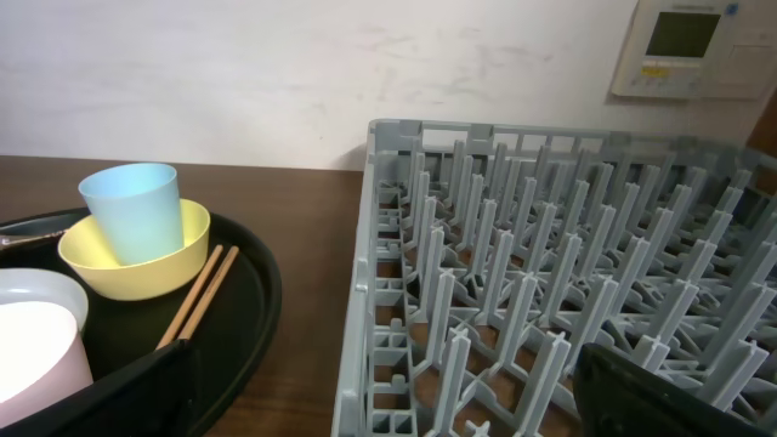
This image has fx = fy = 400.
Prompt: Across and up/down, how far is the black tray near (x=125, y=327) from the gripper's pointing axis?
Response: 8.4 inches to the left and 5.7 inches down

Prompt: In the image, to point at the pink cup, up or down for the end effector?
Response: down

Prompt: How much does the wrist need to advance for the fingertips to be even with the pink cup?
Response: about 2.9 inches

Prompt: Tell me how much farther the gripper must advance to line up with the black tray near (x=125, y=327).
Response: about 7.1 inches

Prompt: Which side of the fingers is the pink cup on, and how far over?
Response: 6.8 inches to the left

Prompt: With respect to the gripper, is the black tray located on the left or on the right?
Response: left

